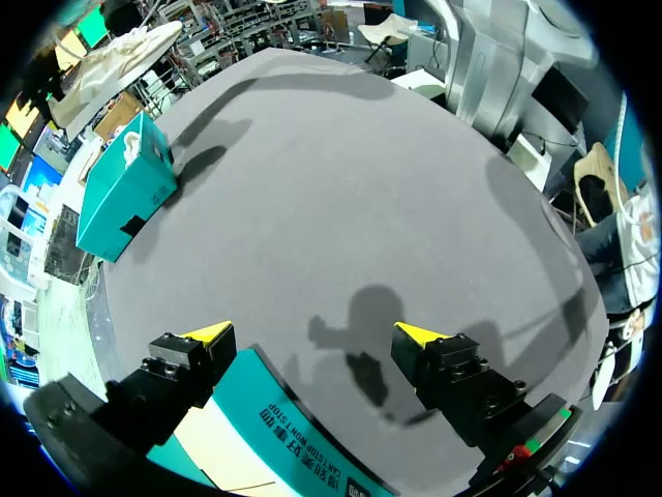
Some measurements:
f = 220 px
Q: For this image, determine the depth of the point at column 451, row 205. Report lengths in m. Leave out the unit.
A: 0.313
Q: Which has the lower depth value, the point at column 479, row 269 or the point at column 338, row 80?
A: point at column 479, row 269
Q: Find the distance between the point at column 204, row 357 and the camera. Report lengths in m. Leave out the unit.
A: 0.068
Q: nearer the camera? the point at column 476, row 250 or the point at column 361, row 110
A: point at column 476, row 250
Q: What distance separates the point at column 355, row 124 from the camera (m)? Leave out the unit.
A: 0.401
